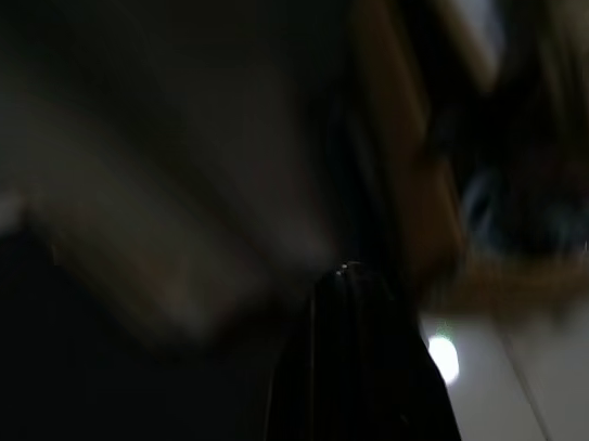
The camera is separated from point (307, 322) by 8.8 centimetres.
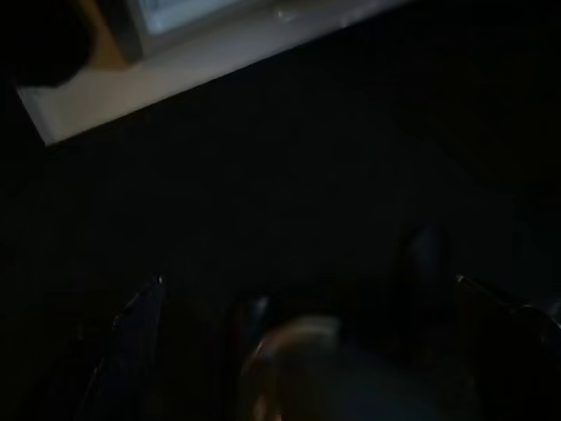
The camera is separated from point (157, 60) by 62.2 centimetres.
